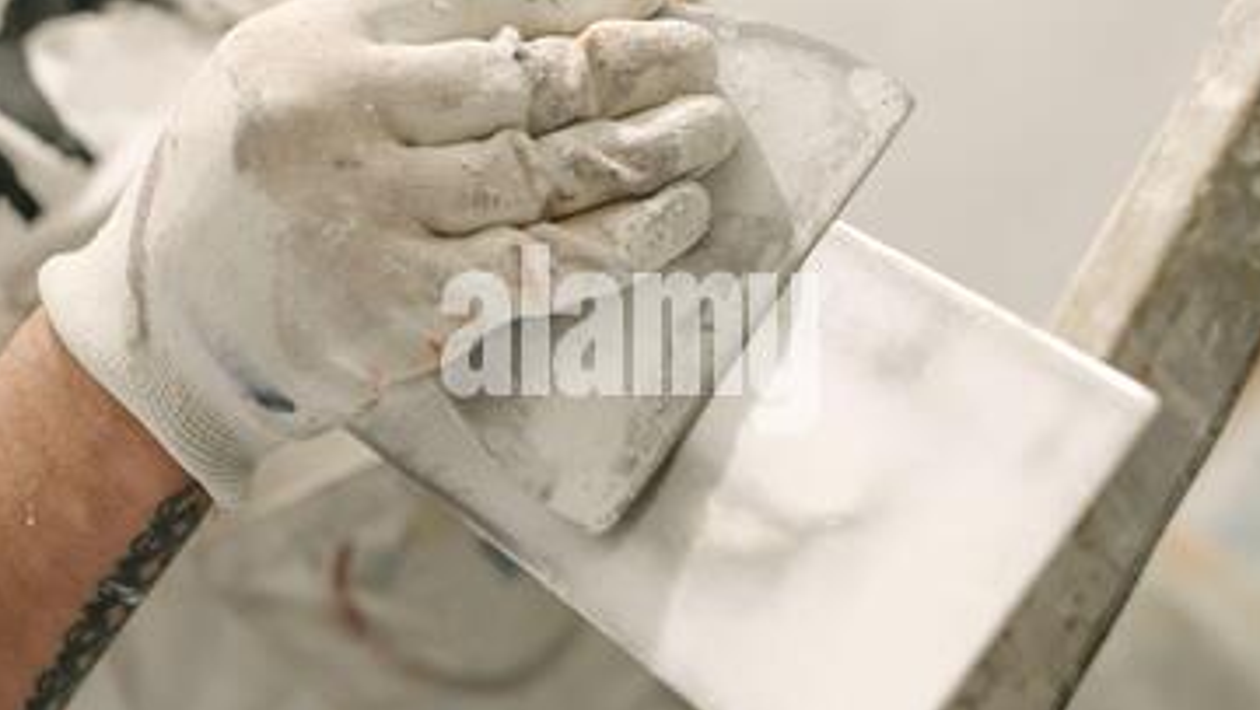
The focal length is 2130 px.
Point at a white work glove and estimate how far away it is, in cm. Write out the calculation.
Location: (386, 187)
Edges: (85, 361), (687, 26)
Size in the image = √((687 - 85)² + (361 - 26)²) = 689 px
Actual size ≈ 19.1 cm
Depth = focal length × actual size / size in the image = 2130 × 19.1 / 689 = 59.0 cm
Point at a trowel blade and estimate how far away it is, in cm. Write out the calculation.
Location: (827, 515)
Edges: (568, 599), (1149, 410)
Size in the image = √((1149 - 568)² + (599 - 410)²) = 611 px
Actual size ≈ 16.9 cm
Depth = focal length × actual size / size in the image = 2130 × 16.9 / 611 = 58.9 cm
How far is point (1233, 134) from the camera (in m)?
0.596
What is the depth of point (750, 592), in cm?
59.6
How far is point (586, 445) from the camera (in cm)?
60.1
